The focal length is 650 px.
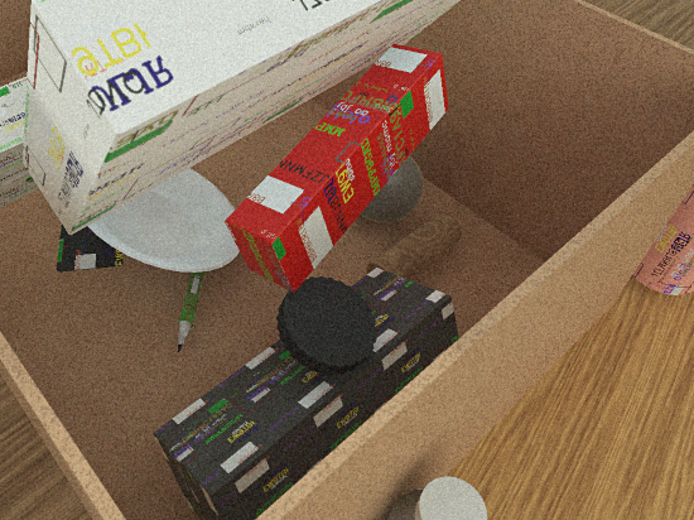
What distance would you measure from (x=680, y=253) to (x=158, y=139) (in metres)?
0.431

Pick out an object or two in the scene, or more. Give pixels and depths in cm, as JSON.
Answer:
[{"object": "cylinder", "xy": [419, 246], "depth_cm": 53.2}, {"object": "pen", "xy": [189, 306], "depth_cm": 49.6}, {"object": "cap", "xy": [327, 326], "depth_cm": 38.2}]

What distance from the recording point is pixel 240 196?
58.9 cm

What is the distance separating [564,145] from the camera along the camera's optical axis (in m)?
0.493

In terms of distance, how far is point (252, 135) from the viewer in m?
0.643

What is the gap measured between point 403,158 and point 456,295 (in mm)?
156

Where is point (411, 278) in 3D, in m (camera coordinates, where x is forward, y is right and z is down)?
(0.547, 0.053, 0.015)

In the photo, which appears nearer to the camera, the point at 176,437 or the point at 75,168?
the point at 75,168

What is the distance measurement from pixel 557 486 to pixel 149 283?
1.084 feet

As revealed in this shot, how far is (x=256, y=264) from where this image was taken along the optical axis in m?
0.385

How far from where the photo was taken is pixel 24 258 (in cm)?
52.2

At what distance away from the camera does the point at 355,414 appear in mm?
393

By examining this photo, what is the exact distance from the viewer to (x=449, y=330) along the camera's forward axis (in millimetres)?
436

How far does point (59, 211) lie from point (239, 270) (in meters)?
0.204

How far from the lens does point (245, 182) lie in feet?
1.970

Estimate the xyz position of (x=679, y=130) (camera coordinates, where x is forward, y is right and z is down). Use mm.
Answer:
(427, 209, -82)
